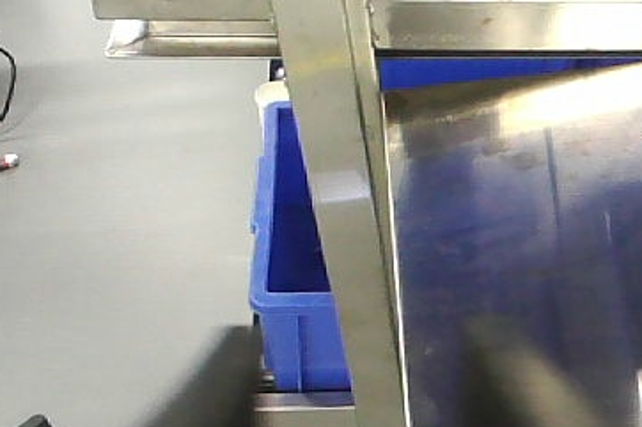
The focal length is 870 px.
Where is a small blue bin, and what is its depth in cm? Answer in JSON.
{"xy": [291, 300], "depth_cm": 88.9}
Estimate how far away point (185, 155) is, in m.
1.980
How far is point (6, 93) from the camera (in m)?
2.301
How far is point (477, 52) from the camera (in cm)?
62.1
